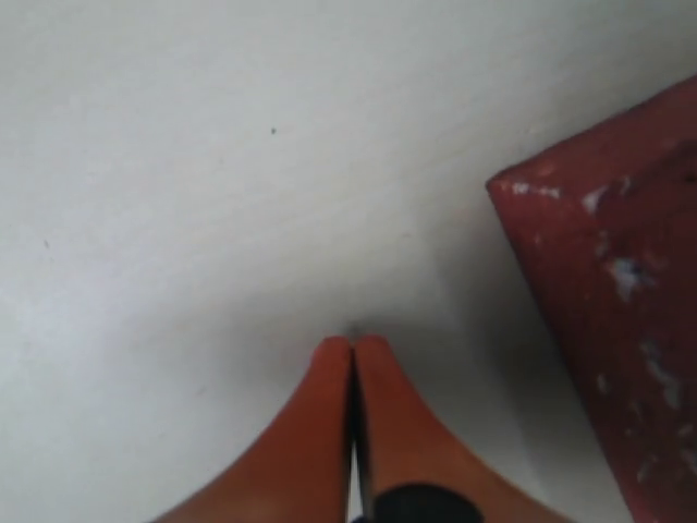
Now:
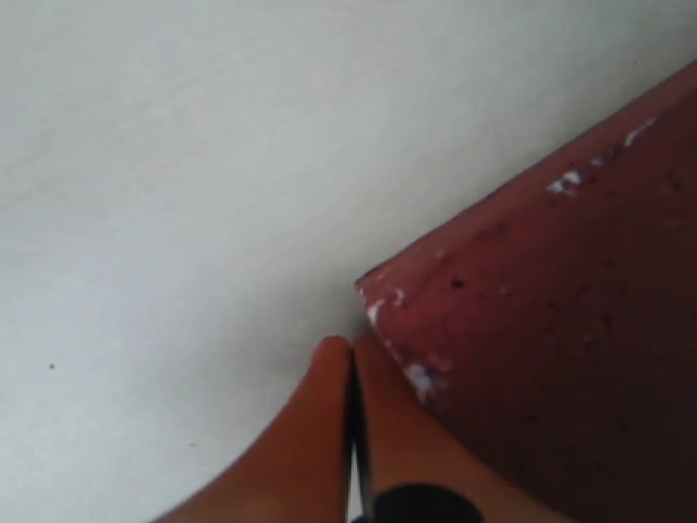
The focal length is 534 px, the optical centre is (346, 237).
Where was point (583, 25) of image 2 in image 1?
out of view
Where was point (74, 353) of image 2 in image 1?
[299, 121]
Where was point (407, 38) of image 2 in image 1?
out of view
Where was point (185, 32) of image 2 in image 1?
out of view
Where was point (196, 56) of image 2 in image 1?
out of view
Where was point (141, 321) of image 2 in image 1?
[373, 98]
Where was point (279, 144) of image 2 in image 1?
out of view
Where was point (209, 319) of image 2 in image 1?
[446, 108]
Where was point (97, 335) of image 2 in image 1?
[325, 105]
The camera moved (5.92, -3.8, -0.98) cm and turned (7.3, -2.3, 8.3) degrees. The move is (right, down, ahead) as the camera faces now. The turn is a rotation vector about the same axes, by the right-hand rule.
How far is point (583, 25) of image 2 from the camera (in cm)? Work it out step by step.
In image 1: out of view, so can't triangulate
Estimated depth ≈ 14.1 cm
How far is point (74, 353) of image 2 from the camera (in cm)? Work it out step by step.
In image 1: (299, 121)
Lens distortion: small
Without the rotation = (299, 121) rotated by (-7.3, 2.3, -8.3) degrees = (310, 197)
Disparity in x = 310 - 74 = 236 px
Pixels from centre = 310 - 346 = -36 px
Depth = (focal length * move right - pixels from centre * move ahead) / disparity = (534 * 5.92 - (-36) * (-0.98)) / 236 = (3161.28 - 35.28) / 236 = 3126 / 236 = 13.2 cm
